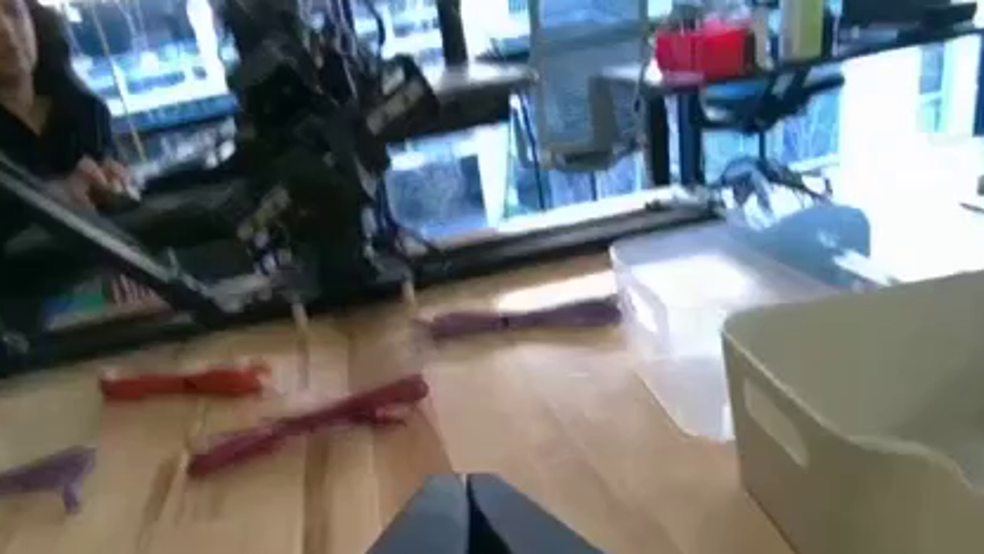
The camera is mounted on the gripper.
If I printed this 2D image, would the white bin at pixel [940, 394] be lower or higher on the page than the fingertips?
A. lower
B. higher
B
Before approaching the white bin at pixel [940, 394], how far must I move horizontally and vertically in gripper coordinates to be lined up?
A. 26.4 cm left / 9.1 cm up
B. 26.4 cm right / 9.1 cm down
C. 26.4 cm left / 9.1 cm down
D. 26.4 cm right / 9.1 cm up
B
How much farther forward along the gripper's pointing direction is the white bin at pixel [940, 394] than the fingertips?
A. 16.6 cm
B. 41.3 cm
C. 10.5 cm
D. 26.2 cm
D
